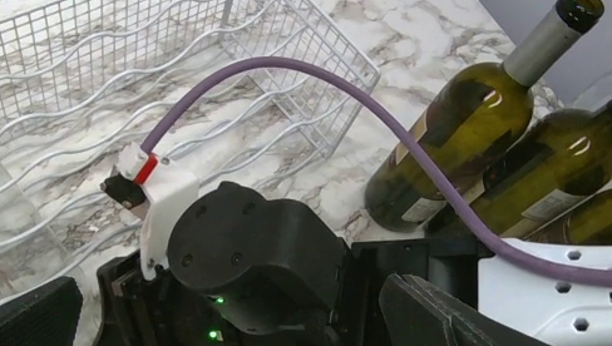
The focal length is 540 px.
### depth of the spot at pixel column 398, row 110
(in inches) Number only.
27.1

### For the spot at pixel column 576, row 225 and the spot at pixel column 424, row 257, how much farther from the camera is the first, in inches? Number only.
6.6

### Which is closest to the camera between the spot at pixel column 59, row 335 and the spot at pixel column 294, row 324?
spot at pixel column 59, row 335

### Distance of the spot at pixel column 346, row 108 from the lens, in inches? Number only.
26.2

